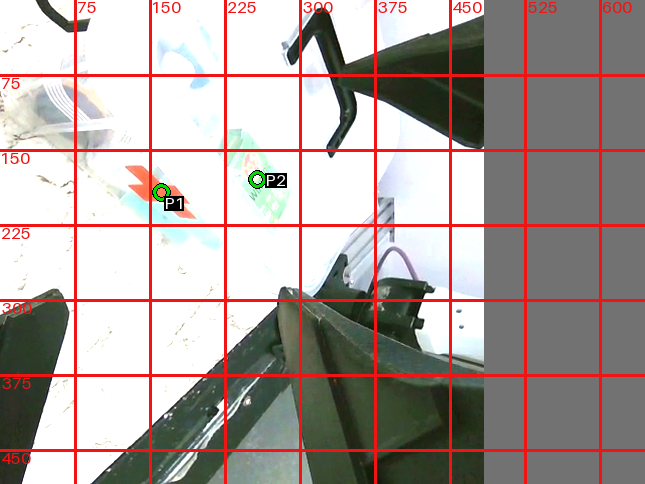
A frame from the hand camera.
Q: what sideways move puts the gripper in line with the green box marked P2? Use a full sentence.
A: Relative to the jaws, the side-to-side position of the green box marked P2 is 4.5 centimetres to the right.
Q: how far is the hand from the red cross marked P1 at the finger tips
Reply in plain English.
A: Distance from the fingertips to the red cross marked P1: 11.7 centimetres.
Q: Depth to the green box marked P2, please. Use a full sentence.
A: From the viewpoint of this photo, the green box marked P2 is 21.9 centimetres away.
